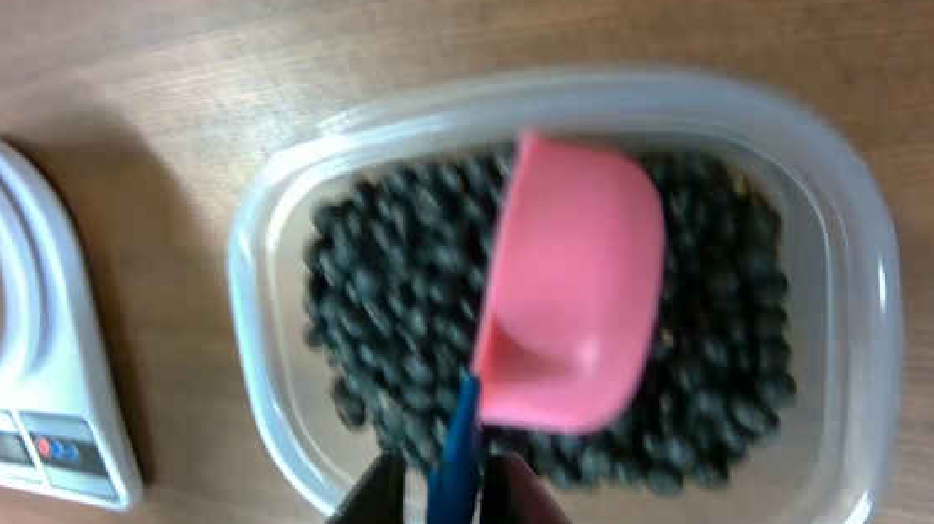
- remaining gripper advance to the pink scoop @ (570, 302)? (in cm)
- About 3.4 cm.
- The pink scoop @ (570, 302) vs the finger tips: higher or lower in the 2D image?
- In the 2D image, the pink scoop @ (570, 302) appears higher than the finger tips.
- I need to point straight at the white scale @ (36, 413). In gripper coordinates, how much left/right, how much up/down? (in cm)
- Move the gripper 24.2 cm left and 13.0 cm down.
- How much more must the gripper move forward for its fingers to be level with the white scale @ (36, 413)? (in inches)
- I'd say 7.1 in.
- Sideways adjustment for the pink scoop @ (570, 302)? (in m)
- 0.026 m right, more or less.
